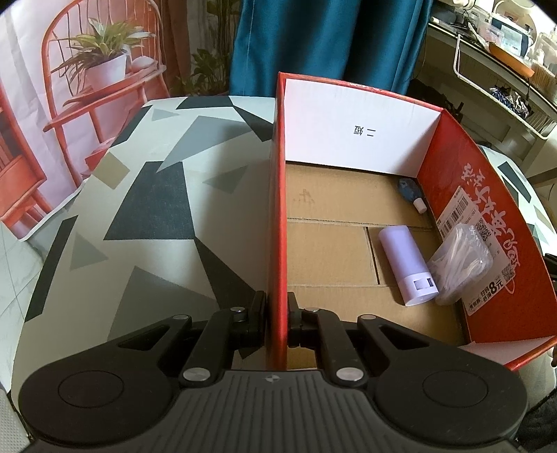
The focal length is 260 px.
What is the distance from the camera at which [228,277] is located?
22.6 cm

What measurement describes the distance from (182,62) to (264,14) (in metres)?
0.443

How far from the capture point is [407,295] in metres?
0.215

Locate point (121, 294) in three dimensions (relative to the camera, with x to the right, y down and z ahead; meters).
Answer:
(-0.138, 0.055, 0.205)

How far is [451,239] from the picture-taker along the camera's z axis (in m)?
0.205

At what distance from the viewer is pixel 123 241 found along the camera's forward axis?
240 mm

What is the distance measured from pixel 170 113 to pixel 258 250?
323 millimetres

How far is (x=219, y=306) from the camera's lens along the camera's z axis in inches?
8.23

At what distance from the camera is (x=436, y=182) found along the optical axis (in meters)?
0.276

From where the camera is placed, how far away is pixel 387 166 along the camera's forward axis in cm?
31.7

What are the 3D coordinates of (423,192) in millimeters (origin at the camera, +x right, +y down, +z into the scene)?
(200, -55, 306)

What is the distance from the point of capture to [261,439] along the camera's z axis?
0.039 m

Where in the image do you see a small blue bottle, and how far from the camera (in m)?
[411,190], 0.298 m

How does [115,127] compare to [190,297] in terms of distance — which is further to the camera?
[115,127]

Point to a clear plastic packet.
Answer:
[461,260]

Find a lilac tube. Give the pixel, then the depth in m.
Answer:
(409,265), 0.226 m

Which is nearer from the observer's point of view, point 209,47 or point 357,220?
point 357,220

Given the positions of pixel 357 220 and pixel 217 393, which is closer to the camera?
pixel 217 393

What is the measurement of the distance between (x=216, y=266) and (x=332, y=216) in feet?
0.444

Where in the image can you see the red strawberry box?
[277, 216]

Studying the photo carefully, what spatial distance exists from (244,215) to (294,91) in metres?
0.145
